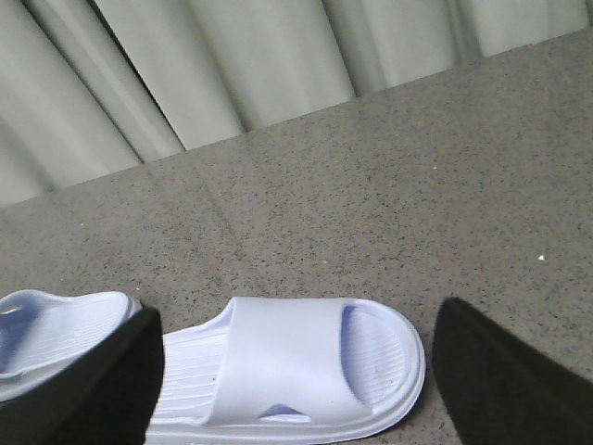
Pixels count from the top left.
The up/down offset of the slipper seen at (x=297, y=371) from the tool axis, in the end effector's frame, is 11.9 cm down.
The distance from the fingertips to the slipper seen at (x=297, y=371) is 17.6 cm.
